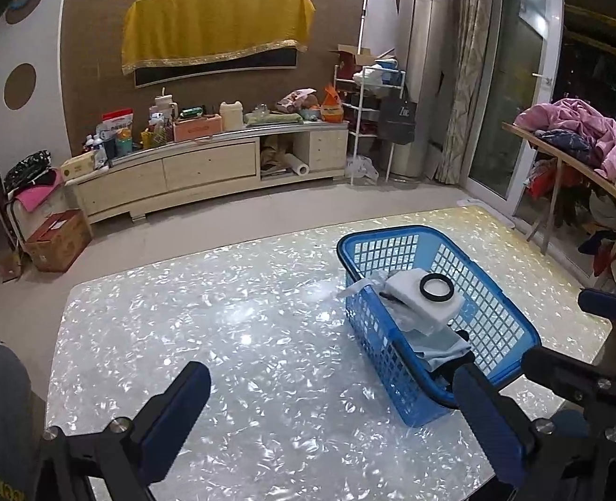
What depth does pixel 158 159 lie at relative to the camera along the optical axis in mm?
1372

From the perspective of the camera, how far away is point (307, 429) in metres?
0.297

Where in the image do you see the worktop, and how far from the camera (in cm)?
[241,340], 40.4 cm

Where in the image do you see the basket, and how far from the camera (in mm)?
(504,322), 297 mm

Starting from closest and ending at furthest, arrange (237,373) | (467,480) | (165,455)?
(165,455) → (467,480) → (237,373)

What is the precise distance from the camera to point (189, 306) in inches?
17.92

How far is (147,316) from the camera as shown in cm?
43.1

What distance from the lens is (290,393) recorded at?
13.31 inches

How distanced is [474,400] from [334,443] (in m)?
0.271

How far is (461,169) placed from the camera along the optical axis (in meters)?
2.066

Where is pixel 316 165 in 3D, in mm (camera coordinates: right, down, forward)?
(51, -561, 1834)

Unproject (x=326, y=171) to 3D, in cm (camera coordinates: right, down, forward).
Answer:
(11.6, -53.2, 188.9)

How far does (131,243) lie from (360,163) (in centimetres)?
156.2

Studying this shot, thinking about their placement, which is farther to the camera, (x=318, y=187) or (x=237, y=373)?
(x=318, y=187)

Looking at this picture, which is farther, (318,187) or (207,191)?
(318,187)

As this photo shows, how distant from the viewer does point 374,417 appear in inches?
12.13

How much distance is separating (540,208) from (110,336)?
251.2cm

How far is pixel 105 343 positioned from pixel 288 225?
1170mm

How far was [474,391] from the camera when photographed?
0.259 feet
